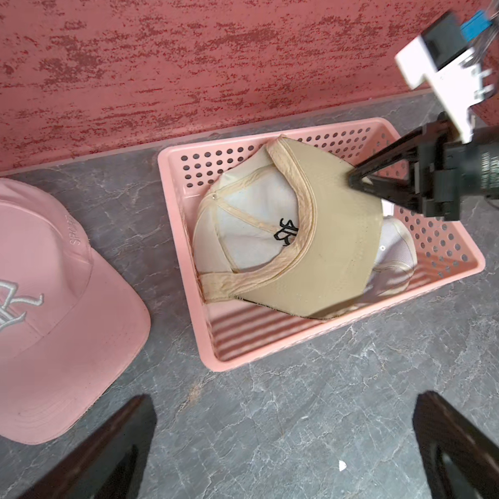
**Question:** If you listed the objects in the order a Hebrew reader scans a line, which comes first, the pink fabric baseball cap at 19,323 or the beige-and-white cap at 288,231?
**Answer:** the beige-and-white cap

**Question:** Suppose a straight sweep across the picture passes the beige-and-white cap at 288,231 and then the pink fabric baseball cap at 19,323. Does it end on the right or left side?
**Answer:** left

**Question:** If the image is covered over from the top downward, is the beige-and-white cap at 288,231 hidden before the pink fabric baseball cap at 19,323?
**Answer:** yes

